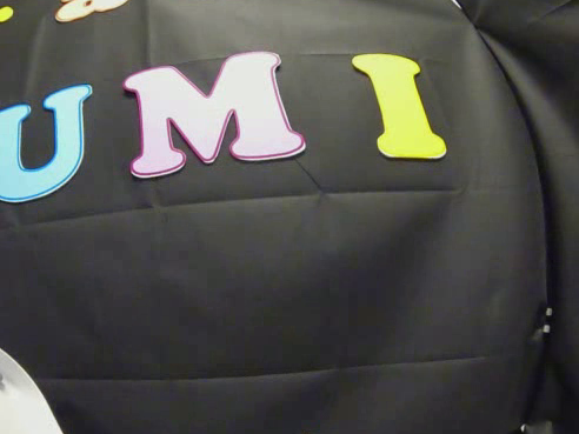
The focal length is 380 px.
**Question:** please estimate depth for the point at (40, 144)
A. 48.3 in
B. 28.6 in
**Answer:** B

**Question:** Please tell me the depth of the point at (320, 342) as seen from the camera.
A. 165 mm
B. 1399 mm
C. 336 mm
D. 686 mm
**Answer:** D

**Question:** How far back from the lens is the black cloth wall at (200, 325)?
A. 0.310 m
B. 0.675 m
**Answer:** B

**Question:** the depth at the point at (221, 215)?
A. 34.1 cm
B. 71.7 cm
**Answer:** B

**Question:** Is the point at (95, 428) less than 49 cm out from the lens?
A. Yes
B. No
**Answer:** B

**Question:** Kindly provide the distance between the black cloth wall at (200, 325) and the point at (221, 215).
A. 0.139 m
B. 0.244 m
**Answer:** B

